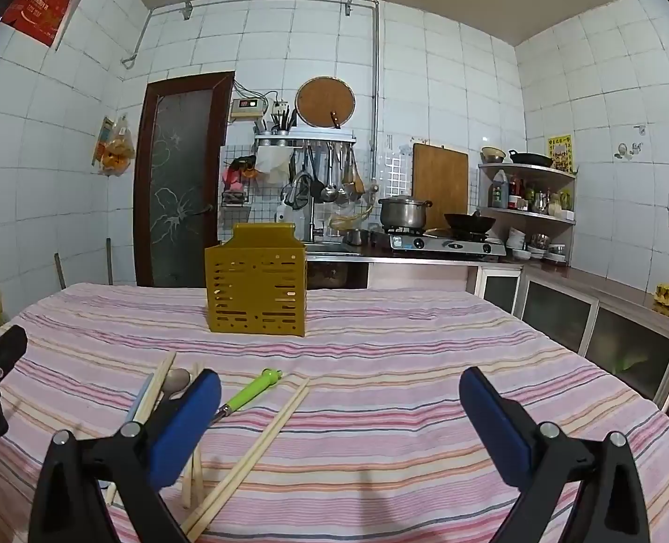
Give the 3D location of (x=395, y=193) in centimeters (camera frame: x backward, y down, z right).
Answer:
(-175.3, -49.3, 38.5)

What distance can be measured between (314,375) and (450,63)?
2317 mm

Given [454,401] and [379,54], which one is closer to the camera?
[454,401]

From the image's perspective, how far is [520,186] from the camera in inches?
64.98

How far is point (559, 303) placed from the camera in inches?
43.32

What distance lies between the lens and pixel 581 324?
0.942 m

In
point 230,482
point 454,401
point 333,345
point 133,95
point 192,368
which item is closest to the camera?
point 230,482

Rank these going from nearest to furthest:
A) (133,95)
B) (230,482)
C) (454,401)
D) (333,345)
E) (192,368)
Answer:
(230,482), (454,401), (192,368), (333,345), (133,95)

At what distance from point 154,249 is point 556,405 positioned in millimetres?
2032

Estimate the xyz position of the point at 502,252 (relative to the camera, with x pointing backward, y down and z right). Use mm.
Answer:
(-1395, -115, 919)

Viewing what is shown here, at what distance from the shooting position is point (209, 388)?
0.089 meters

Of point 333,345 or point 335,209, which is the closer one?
point 333,345

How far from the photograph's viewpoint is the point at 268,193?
1638 mm

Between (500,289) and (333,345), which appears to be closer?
(333,345)

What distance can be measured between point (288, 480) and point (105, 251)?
2.055 m

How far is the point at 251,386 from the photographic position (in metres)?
0.267

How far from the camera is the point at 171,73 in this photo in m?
1.376

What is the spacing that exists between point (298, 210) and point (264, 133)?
1.666 ft

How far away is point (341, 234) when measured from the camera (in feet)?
5.574

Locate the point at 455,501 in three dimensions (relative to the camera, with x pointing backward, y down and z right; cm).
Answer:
(-13.4, 15.2, 8.1)

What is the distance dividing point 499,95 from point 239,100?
1.939 meters

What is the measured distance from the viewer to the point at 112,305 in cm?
45.3

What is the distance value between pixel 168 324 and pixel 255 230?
0.701ft
